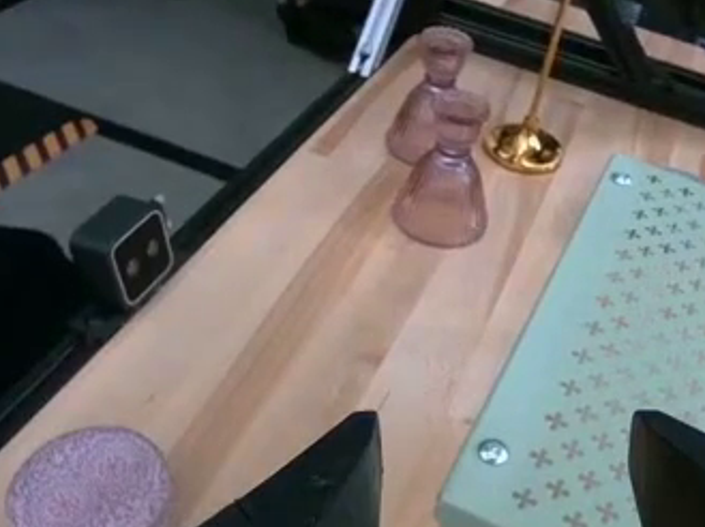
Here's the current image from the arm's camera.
How far must the jaws travel forward to reach the level of the round lavender cup at (88, 498)? Answer in a sentence.

I'd say 14.4 cm.

To center the round lavender cup at (88, 498) on the gripper's axis, what sideways and vertical motion is required? Answer in a sentence.

Go 15.9 cm to the left and 10.7 cm down.

